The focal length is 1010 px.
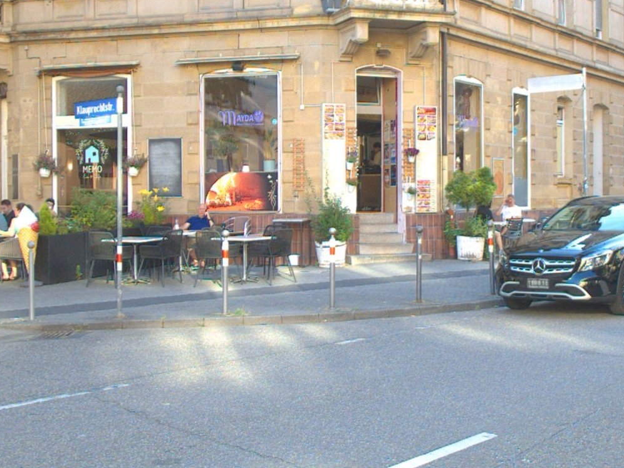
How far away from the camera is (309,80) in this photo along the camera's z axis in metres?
20.3

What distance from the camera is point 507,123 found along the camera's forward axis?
23.8 metres

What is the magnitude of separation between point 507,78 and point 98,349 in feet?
50.2

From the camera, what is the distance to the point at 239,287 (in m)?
16.5

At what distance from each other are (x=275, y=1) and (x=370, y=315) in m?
8.97

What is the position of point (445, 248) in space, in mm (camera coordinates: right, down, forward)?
(2789, 282, 21022)

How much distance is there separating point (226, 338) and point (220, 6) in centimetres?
1073

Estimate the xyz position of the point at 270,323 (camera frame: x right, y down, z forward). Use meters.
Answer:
(-0.54, 1.10, 13.09)

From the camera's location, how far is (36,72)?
22.2 metres

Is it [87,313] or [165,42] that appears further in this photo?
[165,42]

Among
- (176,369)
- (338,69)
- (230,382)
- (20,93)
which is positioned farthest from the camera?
(20,93)

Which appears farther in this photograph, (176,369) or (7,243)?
(7,243)

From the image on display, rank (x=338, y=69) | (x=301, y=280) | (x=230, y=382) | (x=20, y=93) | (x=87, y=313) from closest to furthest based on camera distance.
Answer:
(x=230, y=382)
(x=87, y=313)
(x=301, y=280)
(x=338, y=69)
(x=20, y=93)

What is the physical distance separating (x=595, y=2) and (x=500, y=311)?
1764 cm

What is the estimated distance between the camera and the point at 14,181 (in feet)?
75.0

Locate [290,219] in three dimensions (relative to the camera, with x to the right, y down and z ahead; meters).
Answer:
(-0.42, -0.26, 19.65)

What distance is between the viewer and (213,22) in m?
20.6

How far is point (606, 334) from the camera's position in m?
11.2

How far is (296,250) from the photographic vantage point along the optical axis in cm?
2028

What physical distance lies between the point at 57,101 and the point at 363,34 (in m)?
7.10

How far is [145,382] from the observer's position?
8.85m

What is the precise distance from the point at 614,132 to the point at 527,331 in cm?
2026
